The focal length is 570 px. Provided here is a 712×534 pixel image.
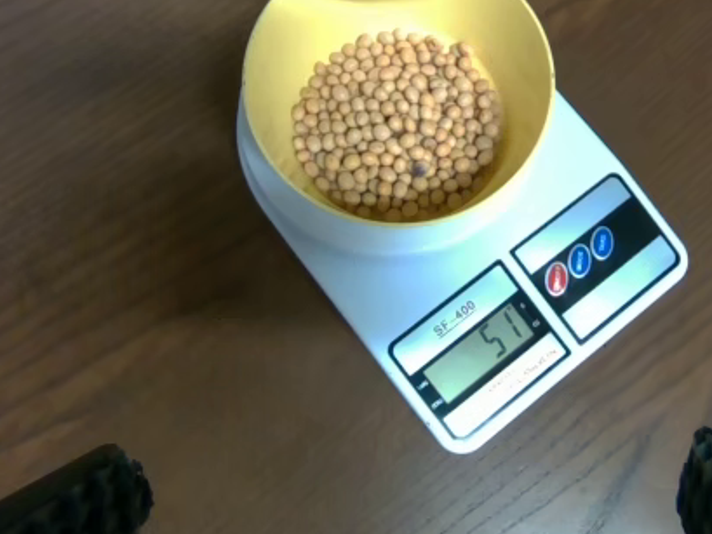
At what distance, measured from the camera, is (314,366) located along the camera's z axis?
278 mm

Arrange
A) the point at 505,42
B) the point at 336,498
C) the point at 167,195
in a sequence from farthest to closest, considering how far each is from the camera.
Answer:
the point at 167,195, the point at 336,498, the point at 505,42

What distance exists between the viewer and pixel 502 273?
0.851 feet

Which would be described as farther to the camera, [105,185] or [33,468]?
[105,185]

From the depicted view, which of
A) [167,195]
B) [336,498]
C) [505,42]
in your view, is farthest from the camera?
[167,195]

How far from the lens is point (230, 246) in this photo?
0.295m

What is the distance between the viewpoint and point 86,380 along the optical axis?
11.25 inches

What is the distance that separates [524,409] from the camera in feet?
0.871

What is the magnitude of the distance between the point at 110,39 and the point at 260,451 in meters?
0.237

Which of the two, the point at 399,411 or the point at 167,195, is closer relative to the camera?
the point at 399,411

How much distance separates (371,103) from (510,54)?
0.065 m

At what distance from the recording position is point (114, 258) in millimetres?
298

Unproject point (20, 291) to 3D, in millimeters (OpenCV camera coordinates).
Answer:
(-166, 12, 298)

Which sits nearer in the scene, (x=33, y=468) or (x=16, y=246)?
(x=33, y=468)

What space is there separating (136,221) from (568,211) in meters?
0.217

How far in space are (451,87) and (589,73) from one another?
0.099m

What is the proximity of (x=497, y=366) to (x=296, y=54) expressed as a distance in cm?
16.2

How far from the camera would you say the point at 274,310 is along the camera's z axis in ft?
0.938

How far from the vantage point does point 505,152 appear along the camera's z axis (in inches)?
9.41

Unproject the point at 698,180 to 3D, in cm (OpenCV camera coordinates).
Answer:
(18.3, -4.6, 28.3)

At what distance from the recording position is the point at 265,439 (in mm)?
273

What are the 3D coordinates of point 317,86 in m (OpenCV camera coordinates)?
(-0.016, -0.081, 0.256)

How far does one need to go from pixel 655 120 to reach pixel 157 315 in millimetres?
280
